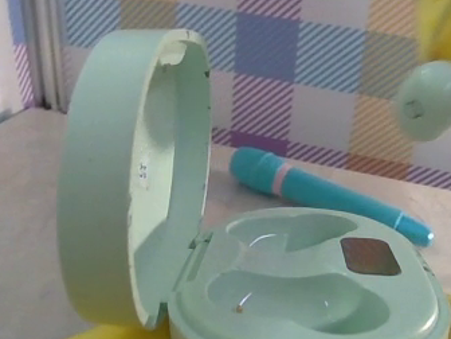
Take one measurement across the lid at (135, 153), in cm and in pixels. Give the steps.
Physical size ≈ 3.6 cm
Opposite edges: (115, 323), (151, 29)
Size in the image = sqrt((151 - 115)^2 + (323 - 29)^2) = 296 px
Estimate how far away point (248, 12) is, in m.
0.71
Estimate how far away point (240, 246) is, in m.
0.09
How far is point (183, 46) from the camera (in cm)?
8.1
